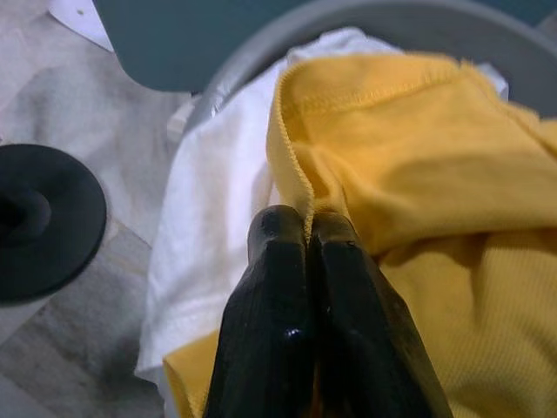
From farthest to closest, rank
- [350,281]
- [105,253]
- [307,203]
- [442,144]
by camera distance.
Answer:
[105,253] → [442,144] → [307,203] → [350,281]

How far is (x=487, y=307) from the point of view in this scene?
0.282ft

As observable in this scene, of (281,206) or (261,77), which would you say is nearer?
(281,206)

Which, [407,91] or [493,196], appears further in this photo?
[407,91]

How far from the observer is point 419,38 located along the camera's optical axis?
0.696 ft

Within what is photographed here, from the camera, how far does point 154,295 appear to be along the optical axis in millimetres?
132

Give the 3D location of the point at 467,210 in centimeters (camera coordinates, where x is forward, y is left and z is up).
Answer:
(9.9, -5.3, 0.0)

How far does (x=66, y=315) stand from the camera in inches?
25.53

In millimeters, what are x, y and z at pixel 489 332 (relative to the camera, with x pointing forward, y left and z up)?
(81, -48, -28)

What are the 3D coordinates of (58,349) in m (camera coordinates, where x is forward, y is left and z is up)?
(0.631, 0.399, -0.252)

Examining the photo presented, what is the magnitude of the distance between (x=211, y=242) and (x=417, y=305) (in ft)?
0.25

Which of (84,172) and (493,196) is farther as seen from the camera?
(84,172)

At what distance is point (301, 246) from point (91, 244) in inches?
27.60

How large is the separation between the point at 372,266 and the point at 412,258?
4.2 centimetres

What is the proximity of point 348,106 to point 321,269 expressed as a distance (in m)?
0.09

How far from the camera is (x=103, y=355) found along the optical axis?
0.64 meters

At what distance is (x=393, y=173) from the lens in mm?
115

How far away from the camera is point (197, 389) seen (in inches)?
3.15

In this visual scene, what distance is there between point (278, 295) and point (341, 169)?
0.222 ft

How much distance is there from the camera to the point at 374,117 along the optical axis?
13.5 centimetres

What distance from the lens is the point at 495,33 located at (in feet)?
0.74

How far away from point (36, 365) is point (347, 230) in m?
0.75

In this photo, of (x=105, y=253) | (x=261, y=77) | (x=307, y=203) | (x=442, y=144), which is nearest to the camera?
(x=307, y=203)
